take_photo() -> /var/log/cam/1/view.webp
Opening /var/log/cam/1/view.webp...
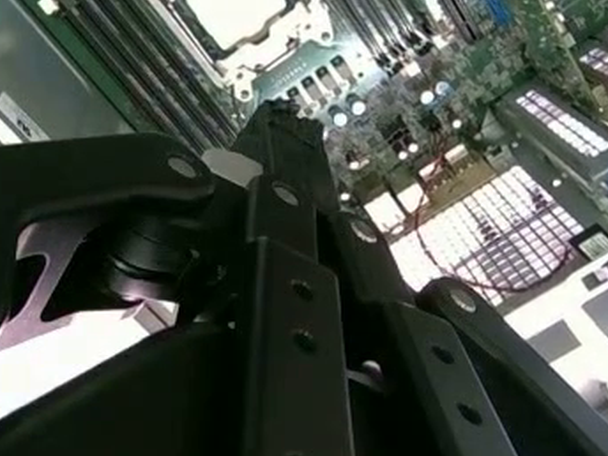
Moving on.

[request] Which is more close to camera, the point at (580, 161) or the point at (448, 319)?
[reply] the point at (448, 319)
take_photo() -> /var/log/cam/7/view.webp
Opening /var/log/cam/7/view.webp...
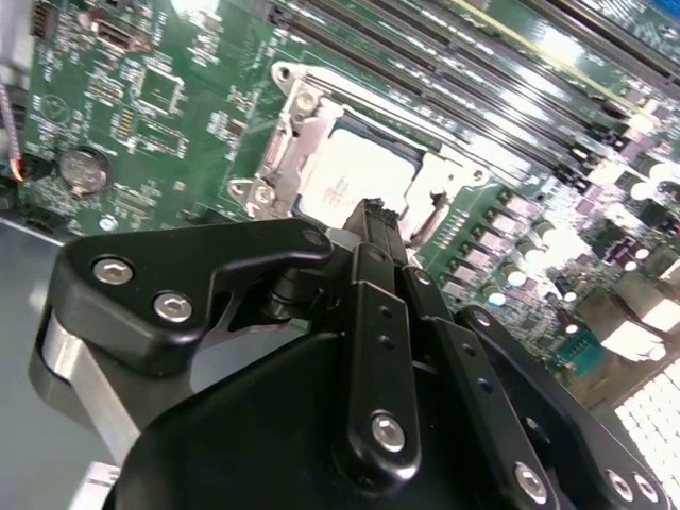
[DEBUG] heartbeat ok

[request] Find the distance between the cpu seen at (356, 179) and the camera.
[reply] 183 mm
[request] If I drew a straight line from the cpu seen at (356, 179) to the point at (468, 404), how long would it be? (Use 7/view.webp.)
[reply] 121 mm
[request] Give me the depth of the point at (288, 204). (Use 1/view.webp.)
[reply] 121 mm
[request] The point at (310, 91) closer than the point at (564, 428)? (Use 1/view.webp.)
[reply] nope
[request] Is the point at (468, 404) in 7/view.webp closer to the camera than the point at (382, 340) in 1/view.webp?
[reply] yep
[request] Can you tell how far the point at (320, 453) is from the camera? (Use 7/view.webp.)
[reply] 64 mm
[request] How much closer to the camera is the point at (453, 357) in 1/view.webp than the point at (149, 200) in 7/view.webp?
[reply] 102 mm
